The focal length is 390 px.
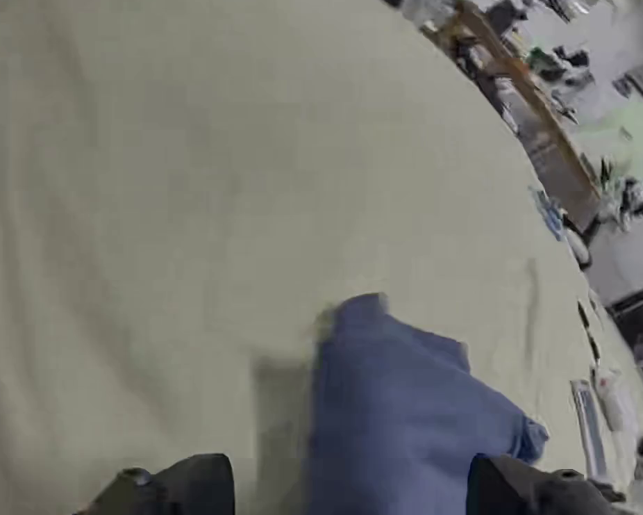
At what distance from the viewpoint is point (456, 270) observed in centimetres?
35.3

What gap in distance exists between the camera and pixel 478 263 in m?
0.402

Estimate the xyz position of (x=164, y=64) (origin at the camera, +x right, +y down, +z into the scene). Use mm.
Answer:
(-97, -118, 214)

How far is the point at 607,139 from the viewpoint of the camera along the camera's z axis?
4308 millimetres

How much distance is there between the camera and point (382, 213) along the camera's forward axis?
0.306 m

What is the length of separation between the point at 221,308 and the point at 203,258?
2.4cm

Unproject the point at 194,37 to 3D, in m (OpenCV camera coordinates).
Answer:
(-0.092, -0.157, 0.248)

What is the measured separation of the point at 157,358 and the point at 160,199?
7.3 centimetres

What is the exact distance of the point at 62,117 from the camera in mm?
150

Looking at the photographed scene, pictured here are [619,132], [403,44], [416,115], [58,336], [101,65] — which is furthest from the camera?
[619,132]

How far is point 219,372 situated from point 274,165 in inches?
5.39

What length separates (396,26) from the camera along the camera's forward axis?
76.4 cm

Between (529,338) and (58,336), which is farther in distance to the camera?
(529,338)

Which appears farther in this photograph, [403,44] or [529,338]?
[403,44]

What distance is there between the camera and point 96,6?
0.637ft

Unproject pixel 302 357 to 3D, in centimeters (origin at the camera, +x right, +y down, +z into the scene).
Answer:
(-0.9, 4.7, 18.3)

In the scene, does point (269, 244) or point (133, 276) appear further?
point (269, 244)

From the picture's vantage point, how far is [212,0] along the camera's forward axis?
29.3 centimetres

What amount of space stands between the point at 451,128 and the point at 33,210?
608 mm

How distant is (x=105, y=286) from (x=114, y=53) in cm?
14.4

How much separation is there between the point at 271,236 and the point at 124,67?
5.08 inches

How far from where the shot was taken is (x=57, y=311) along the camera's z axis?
11.8cm

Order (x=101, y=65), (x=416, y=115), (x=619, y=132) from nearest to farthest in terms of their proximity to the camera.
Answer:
(x=101, y=65) → (x=416, y=115) → (x=619, y=132)
